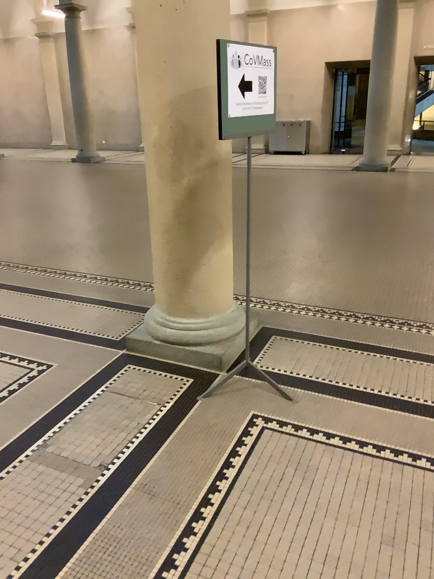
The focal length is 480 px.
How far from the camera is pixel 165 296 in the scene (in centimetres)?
314

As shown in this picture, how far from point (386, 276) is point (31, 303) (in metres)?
3.18

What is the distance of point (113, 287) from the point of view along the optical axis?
14.3ft

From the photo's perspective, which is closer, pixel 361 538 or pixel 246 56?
pixel 361 538

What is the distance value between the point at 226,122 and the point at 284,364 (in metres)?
1.59

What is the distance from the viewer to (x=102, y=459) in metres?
2.27

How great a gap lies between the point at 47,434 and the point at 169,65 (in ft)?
6.72

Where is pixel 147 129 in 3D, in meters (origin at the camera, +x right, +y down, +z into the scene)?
(-0.39, -0.88, 2.74)

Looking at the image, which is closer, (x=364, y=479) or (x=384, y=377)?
(x=364, y=479)

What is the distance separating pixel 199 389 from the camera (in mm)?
2801

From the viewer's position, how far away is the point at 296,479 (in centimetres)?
212

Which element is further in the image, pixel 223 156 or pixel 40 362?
pixel 40 362

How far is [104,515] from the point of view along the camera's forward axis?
6.39ft

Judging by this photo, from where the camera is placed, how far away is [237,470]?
2.18m

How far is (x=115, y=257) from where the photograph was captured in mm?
4996

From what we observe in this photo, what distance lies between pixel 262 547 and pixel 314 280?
2941 millimetres

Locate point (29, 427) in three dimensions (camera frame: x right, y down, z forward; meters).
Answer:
(-0.97, 0.75, 2.50)

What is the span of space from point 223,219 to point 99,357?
1231 millimetres

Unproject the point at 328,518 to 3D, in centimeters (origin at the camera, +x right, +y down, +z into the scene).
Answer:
(45, 94, 193)

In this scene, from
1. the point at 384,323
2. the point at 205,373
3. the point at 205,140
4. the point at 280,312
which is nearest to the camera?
the point at 205,140

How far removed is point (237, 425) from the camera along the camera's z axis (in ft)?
8.14

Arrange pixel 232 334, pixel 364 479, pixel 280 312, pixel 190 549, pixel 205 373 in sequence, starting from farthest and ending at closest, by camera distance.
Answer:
pixel 280 312, pixel 232 334, pixel 205 373, pixel 364 479, pixel 190 549

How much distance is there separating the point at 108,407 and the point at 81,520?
780 millimetres
